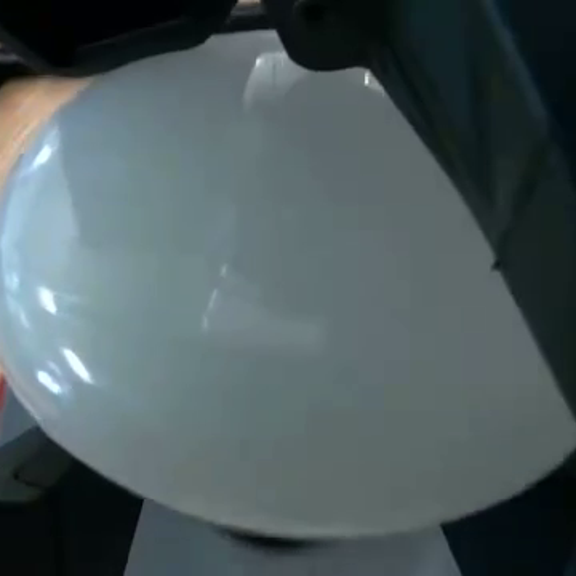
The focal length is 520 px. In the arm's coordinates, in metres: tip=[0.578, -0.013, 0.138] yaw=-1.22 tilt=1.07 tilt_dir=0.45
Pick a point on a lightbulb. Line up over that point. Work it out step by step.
Lightbulb: pixel (263, 304)
Spot straight below the gripper: (282, 382)
Gap right in the image: about 0.001 m
Gap up in the image: about -0.016 m, ignoring height (the point only appears above the landing spot because of the viewpoint)
Image right, in the arm's axes = (cos(yaw), sin(yaw)) = (cos(-1.22), sin(-1.22)) = (0.344, -0.939)
Image up, in the arm's axes = (-sin(yaw), cos(yaw)) = (0.939, 0.344)
Move = gap right * image right + gap up * image up = 0.001 * (0.344, -0.939) + (-0.016) * (0.939, 0.344) = (-0.015, -0.006) m
New position = tip + move = (0.578, -0.013) + (-0.015, -0.006) = (0.563, -0.019) m
Length of the move = sqrt((-0.015)^2 + (-0.006)^2) = 0.016 m
Lined up before the move (within 0.02 m)? 0.016 < 0.02, so yes
